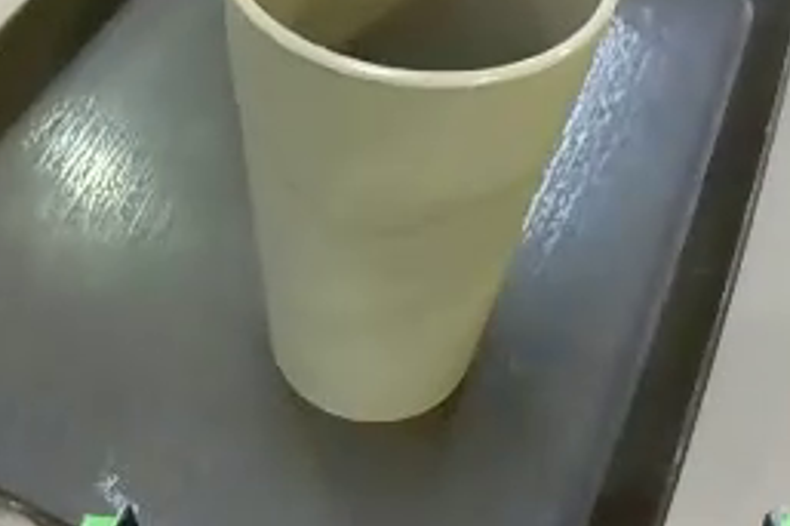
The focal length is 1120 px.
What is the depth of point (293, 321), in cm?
30.8
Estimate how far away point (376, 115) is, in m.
0.217
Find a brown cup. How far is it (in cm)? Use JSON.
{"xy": [407, 118], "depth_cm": 21.7}
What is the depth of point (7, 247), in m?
0.371
